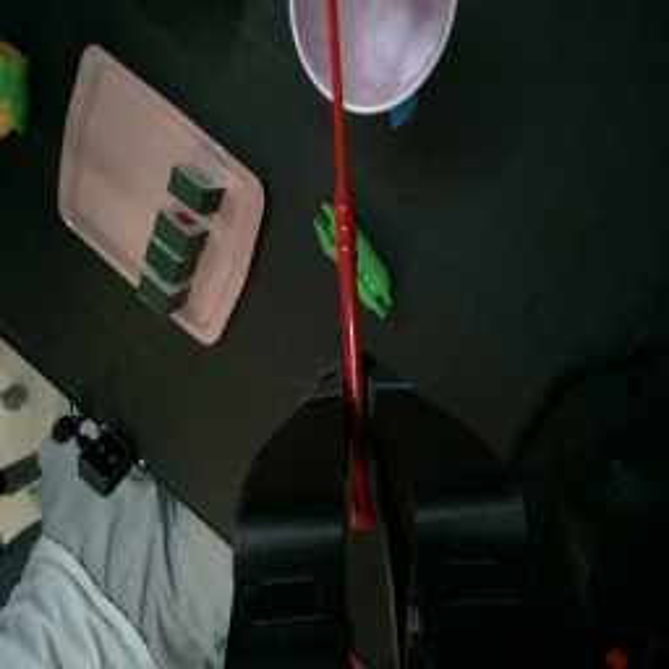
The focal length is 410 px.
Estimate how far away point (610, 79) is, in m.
0.30
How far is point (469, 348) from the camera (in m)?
0.37
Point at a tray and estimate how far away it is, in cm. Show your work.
Pixel: (121, 145)
Endpoints: (100, 254), (202, 135)
Apparent span = √((202 - 100)² + (254 - 135)²) = 157 px
Physical span ≈ 15.8 cm
Depth = focal length · physical span / apparent span = 410 · 15.8 / 157 = 41.3 cm
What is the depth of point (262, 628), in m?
0.07
